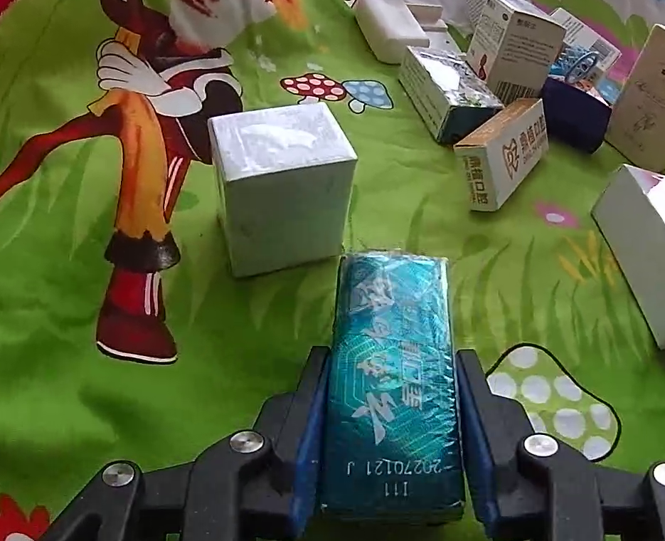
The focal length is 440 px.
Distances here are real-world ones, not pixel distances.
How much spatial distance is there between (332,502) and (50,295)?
9.5cm

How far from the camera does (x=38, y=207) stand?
0.114m

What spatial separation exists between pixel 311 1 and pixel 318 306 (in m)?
0.225

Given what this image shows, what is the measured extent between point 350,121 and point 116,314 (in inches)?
5.91

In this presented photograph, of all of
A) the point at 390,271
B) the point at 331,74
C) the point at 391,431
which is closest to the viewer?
the point at 391,431

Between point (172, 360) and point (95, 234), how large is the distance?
0.155ft

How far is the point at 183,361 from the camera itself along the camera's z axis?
12.6cm

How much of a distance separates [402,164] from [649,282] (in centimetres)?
12.7

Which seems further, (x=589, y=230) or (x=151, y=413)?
(x=589, y=230)

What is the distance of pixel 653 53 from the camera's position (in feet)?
0.655

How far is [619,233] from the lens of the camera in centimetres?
17.7

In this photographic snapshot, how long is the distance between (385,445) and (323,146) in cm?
8.5

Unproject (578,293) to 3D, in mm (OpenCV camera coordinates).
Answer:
(102, 11, 163)

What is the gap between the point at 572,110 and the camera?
0.747ft

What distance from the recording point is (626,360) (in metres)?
0.143

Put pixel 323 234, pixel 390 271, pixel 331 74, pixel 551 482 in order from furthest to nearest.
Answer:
1. pixel 331 74
2. pixel 323 234
3. pixel 390 271
4. pixel 551 482

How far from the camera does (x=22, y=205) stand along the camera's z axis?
4.44 inches

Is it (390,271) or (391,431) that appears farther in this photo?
(390,271)

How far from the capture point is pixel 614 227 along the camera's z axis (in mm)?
180

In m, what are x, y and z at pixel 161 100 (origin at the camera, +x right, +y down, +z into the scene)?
(-0.076, -0.072, 0.170)

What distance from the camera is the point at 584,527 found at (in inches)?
2.03

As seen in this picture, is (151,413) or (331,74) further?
(331,74)

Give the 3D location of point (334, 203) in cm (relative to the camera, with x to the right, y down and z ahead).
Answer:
(0.1, -2.1, 13.6)
